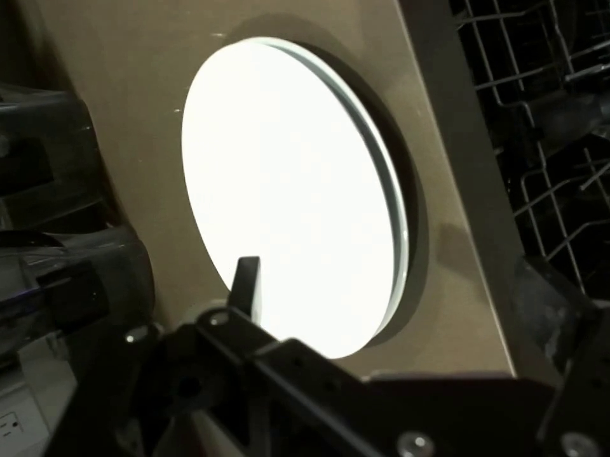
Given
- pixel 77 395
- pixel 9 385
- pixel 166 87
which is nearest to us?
pixel 77 395

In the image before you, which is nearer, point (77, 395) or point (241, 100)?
point (77, 395)

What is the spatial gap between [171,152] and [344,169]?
24.4 cm

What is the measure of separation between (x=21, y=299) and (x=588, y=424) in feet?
1.858

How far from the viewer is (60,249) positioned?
0.513 meters

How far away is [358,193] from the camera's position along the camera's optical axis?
23.3 centimetres

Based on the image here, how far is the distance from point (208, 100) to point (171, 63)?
3.64 inches

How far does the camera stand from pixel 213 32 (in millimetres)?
318

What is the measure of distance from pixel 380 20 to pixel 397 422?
192 millimetres

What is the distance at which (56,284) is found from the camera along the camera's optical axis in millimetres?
529

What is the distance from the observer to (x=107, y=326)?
1.918ft

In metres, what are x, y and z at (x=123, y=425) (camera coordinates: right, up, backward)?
(-0.032, -0.035, -0.082)

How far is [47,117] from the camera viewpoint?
54.7 cm

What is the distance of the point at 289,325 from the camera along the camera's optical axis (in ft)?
1.067

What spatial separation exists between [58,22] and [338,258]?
481 millimetres

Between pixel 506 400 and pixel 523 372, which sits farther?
pixel 523 372

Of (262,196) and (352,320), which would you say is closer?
(352,320)

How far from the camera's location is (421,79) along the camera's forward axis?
210mm

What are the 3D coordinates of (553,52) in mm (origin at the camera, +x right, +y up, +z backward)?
(242, 172, -457)

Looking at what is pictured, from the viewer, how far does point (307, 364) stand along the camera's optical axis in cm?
9.2

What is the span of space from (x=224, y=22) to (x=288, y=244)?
5.95 inches

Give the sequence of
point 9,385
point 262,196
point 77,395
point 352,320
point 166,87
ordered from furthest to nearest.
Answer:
point 9,385, point 166,87, point 262,196, point 352,320, point 77,395

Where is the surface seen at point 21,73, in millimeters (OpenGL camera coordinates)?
(-405, 222, -667)
